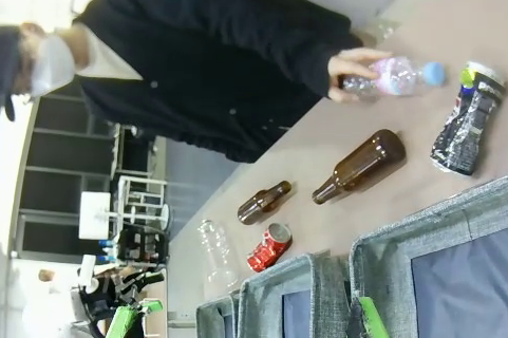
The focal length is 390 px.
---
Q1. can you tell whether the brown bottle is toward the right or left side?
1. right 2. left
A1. 1

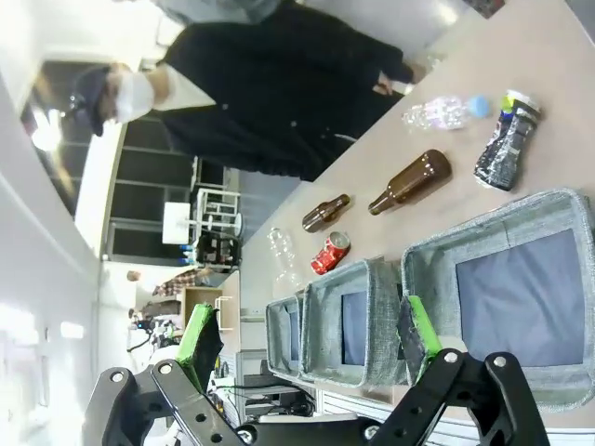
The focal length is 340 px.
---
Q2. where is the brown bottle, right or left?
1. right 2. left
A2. 1

